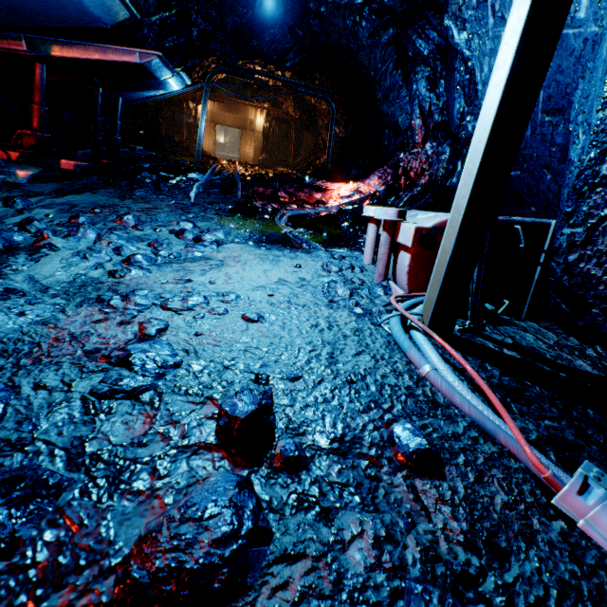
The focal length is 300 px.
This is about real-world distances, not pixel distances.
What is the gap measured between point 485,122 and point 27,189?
498 cm

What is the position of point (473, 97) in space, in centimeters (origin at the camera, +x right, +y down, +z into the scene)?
(307, -372, 547)

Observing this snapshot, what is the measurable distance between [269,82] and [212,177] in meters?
10.2

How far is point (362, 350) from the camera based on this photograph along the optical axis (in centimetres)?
172

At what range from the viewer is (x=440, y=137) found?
6.72m

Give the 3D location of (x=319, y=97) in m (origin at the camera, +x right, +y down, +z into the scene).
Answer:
(0.61, -8.02, 11.80)

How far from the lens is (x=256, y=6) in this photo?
7.42 meters

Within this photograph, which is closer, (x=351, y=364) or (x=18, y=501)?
(x=18, y=501)

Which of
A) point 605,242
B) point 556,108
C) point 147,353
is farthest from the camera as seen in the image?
point 556,108

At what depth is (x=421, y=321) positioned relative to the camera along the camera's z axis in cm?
207

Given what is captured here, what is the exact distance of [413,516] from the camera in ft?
3.09

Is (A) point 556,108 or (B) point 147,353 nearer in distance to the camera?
(B) point 147,353

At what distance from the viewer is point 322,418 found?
1217mm

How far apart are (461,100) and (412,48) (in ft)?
8.40

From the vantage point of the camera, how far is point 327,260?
10.9 feet

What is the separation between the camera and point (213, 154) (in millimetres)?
23234

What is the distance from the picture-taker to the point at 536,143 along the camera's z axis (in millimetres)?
3053

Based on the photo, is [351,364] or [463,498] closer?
[463,498]

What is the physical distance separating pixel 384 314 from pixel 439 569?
5.00ft

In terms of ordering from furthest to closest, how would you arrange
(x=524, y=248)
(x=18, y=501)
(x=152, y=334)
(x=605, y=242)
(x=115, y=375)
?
(x=524, y=248) > (x=605, y=242) > (x=152, y=334) > (x=115, y=375) > (x=18, y=501)

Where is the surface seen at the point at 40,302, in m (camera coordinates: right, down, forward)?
(-1.43, -0.01, 1.65)

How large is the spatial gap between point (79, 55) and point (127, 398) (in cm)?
652

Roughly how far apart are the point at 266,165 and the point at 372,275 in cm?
2297
